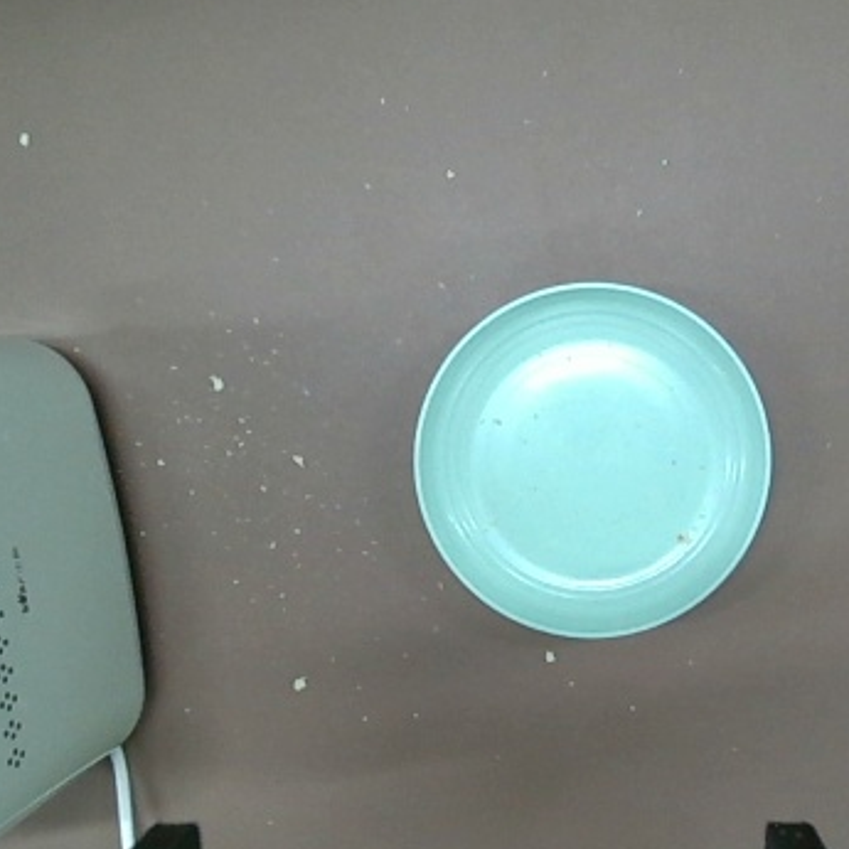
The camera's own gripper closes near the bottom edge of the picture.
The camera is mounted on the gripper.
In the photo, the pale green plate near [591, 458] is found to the right of the gripper.
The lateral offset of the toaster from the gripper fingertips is 24 cm to the left.
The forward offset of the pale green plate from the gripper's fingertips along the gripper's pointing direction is 38 cm.
